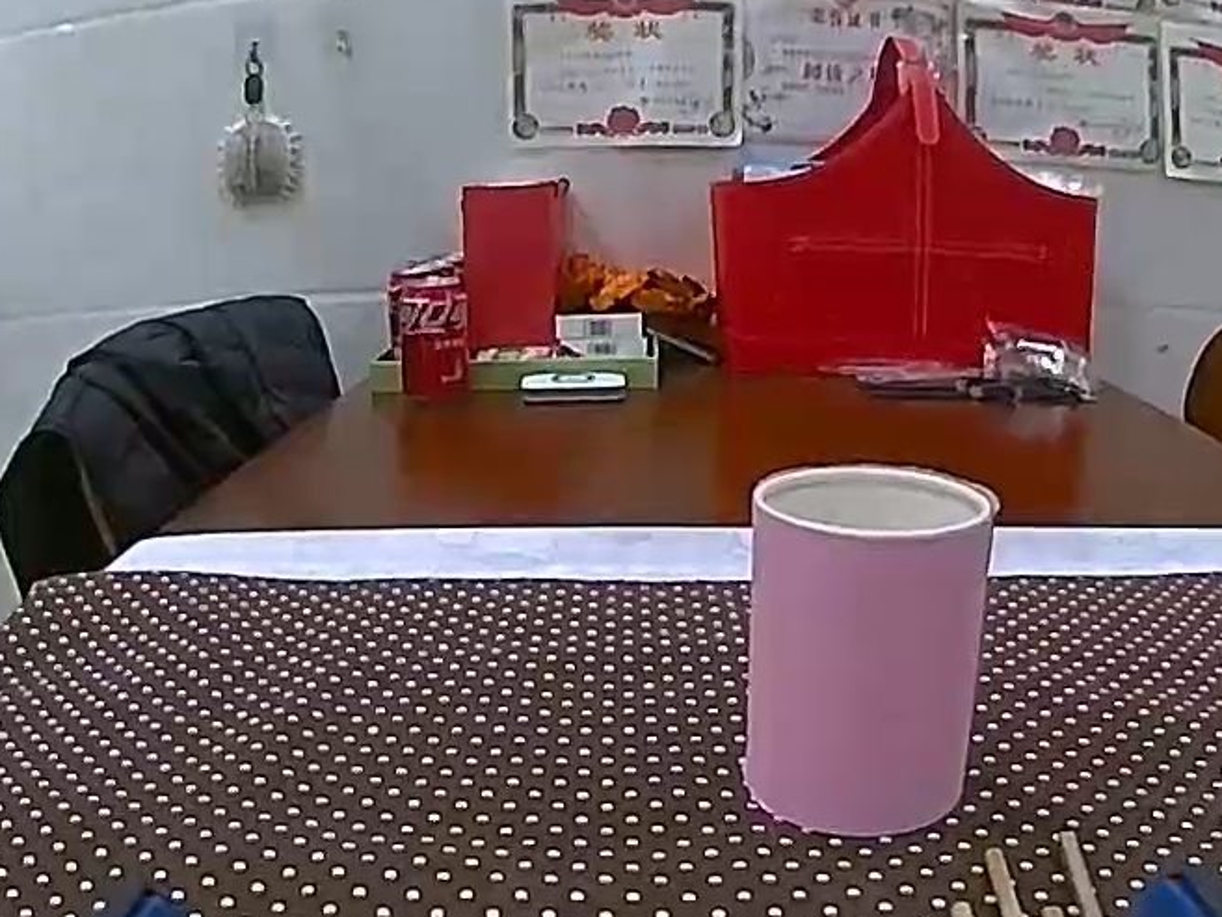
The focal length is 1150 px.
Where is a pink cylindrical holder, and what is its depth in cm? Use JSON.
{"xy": [867, 650], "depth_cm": 36.2}
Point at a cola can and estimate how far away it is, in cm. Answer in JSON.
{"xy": [430, 330], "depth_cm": 105.5}
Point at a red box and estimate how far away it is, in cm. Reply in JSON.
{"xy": [901, 265], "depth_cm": 117.2}
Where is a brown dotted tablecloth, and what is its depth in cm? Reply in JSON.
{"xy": [464, 813], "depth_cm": 39.6}
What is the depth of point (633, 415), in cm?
100.8
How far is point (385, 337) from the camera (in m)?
1.397
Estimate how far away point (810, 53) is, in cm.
128.0
